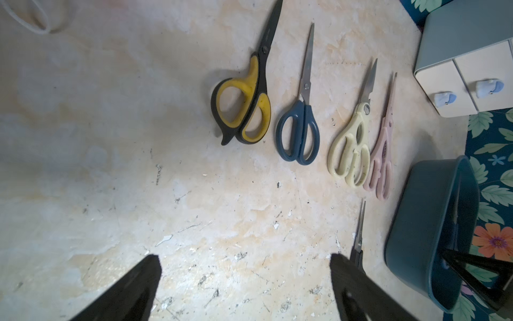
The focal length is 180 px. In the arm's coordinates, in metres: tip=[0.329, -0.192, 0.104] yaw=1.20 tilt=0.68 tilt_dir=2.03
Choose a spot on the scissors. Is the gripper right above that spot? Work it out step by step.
Scissors: pixel (252, 85)
Where the gripper would land: (204, 218)
Error right in the image: about 0.044 m
Error up in the image: about 0.124 m
Image right, in the arm's axes = (cos(yaw), sin(yaw)) = (cos(1.20), sin(1.20)) = (0.362, 0.932)
Image up, in the arm's axes = (-sin(yaw), cos(yaw)) = (-0.932, 0.362)
Move = error right * image right + error up * image up = 0.044 * (0.362, 0.932) + 0.124 * (-0.932, 0.362) = (-0.100, 0.086) m
New position = tip + move = (0.329, -0.192) + (-0.100, 0.086) = (0.229, -0.106) m
Length of the move = sqrt((-0.100)^2 + 0.086^2) = 0.132 m
Lined up (within 0.02 m)? 0.132 >= 0.02, so no
